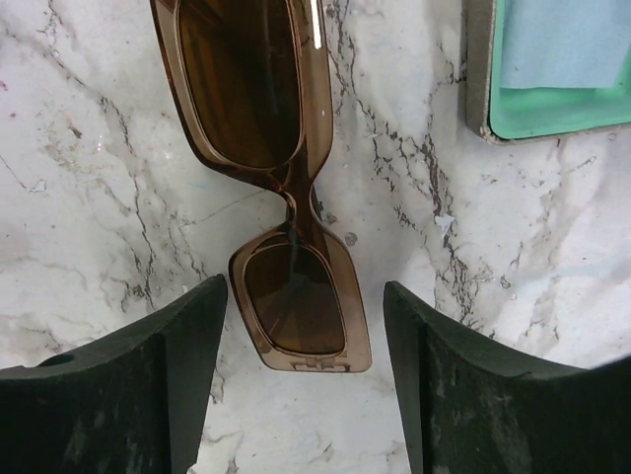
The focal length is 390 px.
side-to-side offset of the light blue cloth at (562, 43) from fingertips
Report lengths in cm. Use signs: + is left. -8.3
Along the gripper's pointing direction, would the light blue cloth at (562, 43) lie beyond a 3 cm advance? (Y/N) Y
